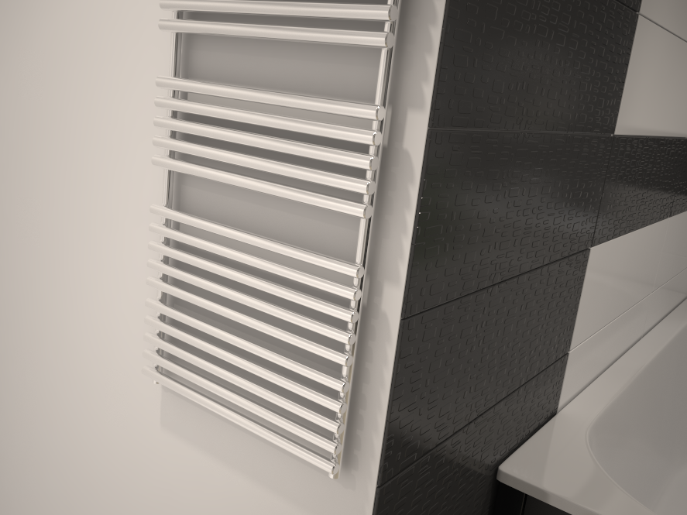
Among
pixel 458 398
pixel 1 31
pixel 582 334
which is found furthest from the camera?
pixel 582 334

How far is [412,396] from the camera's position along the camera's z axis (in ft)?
3.61

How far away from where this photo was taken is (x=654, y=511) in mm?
2571

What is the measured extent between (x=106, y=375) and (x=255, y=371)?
51cm

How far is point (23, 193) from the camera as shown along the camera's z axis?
1599 millimetres

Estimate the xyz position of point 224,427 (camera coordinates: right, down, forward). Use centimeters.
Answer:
(-22, 32, 128)

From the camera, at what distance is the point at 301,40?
1.00 m

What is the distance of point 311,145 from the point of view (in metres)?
1.01

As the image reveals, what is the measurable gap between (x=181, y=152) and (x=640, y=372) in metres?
1.69

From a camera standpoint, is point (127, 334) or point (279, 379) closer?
point (279, 379)

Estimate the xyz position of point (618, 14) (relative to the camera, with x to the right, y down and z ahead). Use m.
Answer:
(0.59, -0.52, 1.47)

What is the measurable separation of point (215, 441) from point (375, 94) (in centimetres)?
72

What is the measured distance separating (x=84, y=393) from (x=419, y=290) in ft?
2.98

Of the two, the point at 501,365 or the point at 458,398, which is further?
the point at 501,365

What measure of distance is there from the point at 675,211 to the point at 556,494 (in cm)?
146

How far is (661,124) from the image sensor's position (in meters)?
2.01

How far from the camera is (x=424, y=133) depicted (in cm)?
95

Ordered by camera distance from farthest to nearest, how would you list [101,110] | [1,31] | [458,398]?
[1,31]
[101,110]
[458,398]

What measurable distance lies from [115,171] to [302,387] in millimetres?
623

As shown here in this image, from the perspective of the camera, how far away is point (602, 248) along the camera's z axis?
71.4 inches

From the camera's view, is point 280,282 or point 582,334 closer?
point 280,282

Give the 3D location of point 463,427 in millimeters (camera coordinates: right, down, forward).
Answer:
(229, 325, 1316)

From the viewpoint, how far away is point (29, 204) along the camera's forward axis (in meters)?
1.59
